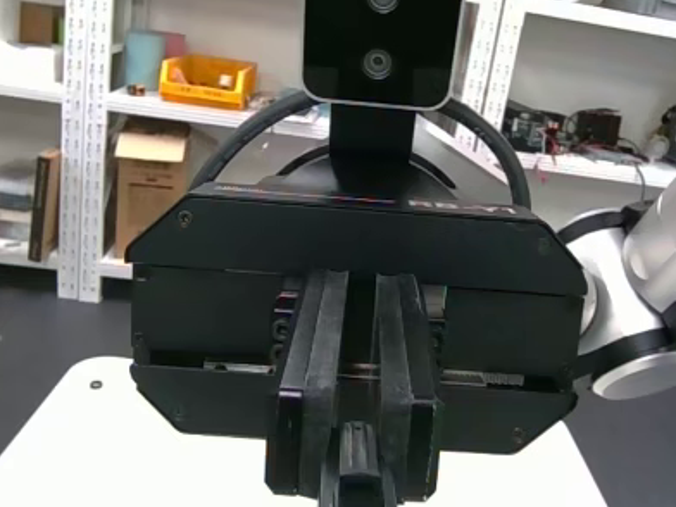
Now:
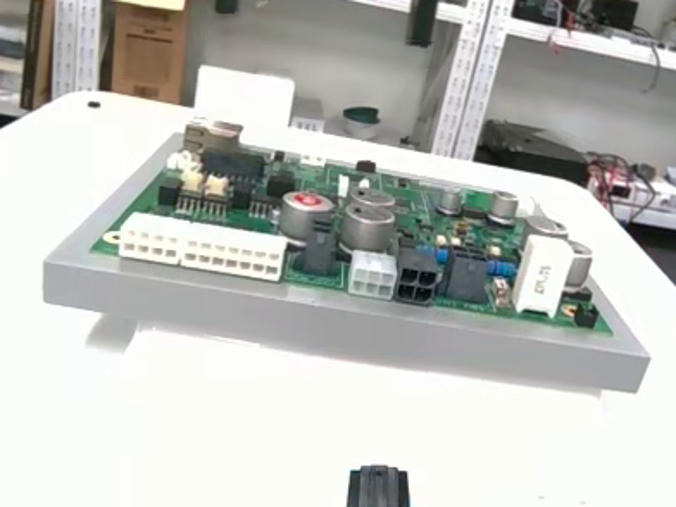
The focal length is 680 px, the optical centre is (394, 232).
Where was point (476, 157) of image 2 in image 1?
hidden
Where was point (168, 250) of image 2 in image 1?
out of view
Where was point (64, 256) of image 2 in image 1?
out of view
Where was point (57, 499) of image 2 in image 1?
out of view
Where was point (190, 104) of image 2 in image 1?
hidden
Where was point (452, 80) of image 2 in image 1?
hidden
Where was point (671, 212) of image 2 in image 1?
hidden
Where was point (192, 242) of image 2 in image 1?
out of view
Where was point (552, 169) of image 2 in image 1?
hidden
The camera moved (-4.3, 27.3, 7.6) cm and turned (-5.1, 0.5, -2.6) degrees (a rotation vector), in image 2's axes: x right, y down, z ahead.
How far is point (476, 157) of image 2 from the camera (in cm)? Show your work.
Match in image 1: hidden, so can't triangulate
Depth by eye ≈ 311.6 cm
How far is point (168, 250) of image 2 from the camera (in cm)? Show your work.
Match in image 1: out of view, so can't triangulate
Depth by eye ≈ 22.4 cm
